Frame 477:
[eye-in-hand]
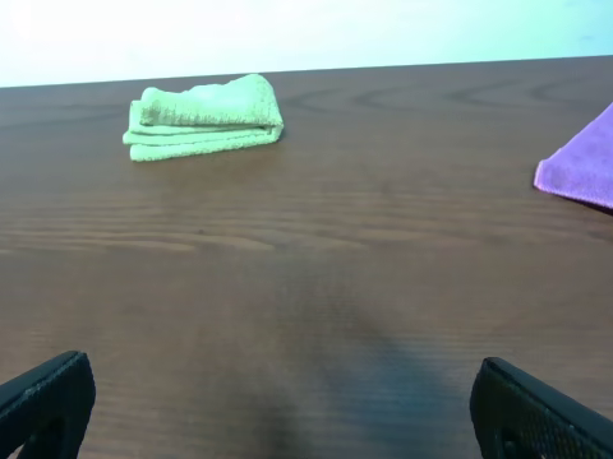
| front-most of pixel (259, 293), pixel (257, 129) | pixel (259, 293) |
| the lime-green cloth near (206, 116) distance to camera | 412 mm |
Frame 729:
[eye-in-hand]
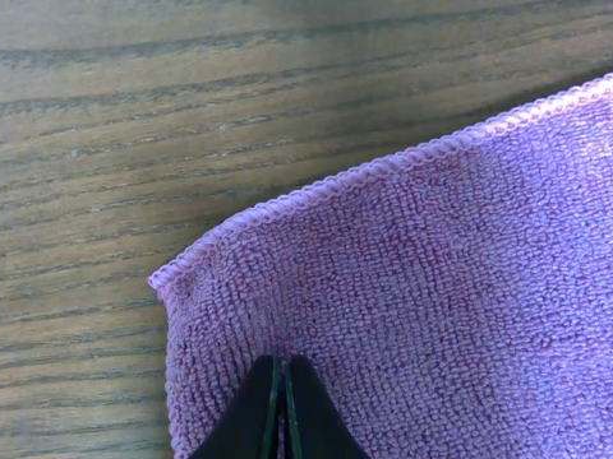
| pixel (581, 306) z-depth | 98 mm |
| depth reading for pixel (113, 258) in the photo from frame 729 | 105 mm |
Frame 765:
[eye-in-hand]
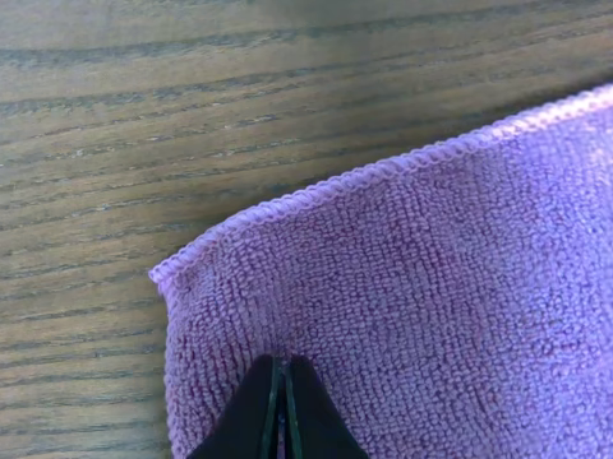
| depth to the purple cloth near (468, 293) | 99 mm |
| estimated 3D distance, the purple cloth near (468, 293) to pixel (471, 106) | 47 mm |
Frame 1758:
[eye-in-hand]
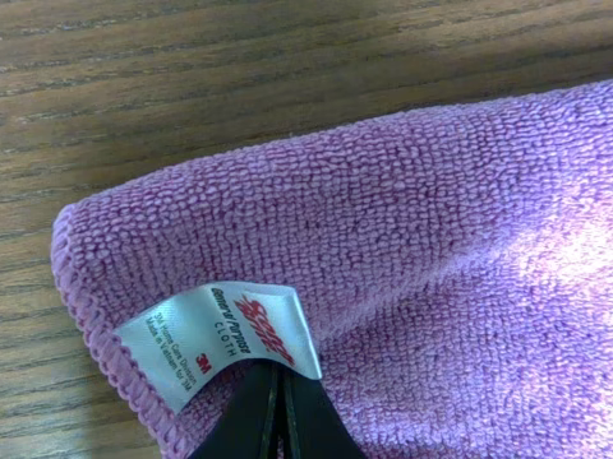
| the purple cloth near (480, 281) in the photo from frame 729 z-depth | 99 mm |
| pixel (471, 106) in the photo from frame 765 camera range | 107 mm |
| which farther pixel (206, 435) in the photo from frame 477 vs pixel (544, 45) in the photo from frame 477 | pixel (544, 45) in the photo from frame 477 |
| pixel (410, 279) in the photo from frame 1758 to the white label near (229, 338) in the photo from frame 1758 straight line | 38 mm |
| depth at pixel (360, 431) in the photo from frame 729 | 96 mm |
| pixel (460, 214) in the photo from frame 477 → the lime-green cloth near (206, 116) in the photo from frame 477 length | 257 mm |
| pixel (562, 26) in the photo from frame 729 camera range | 109 mm |
